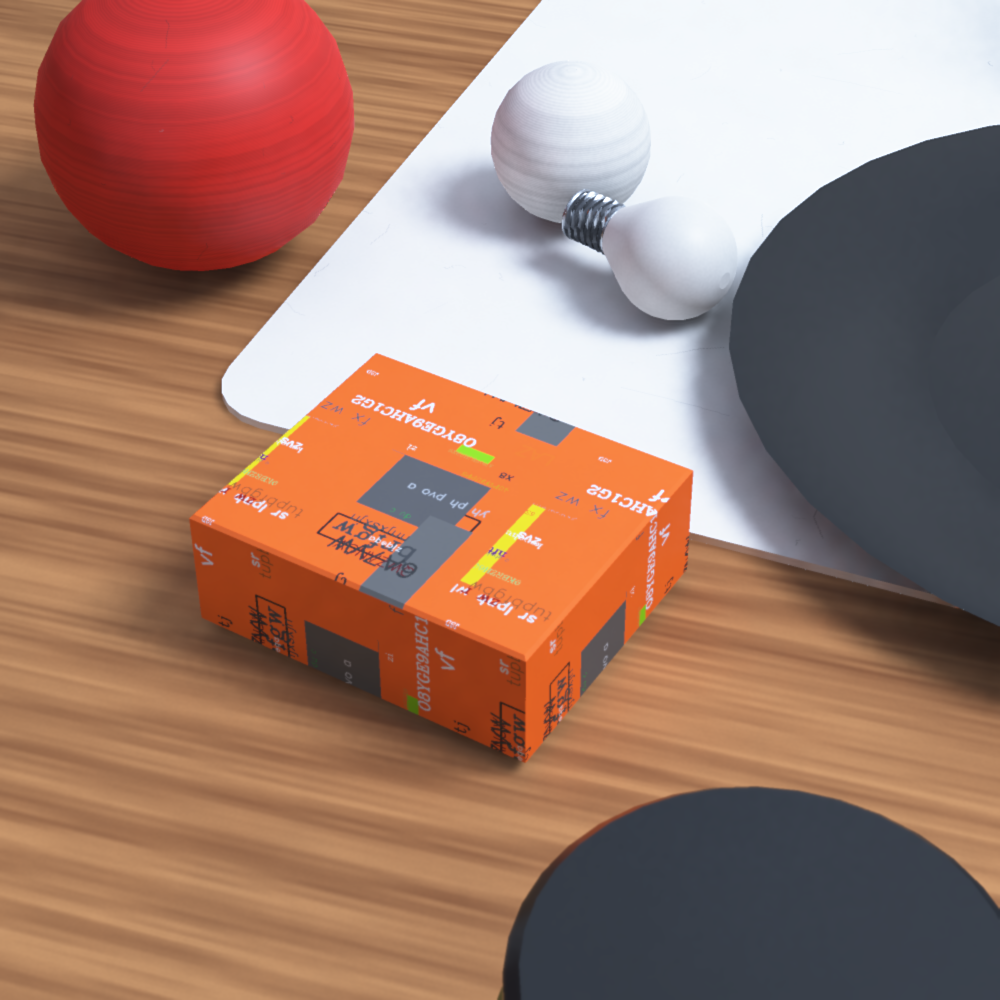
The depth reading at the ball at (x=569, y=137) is 0.556 metres.
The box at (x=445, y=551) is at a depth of 0.438 metres.
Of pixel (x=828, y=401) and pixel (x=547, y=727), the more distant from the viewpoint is pixel (x=828, y=401).
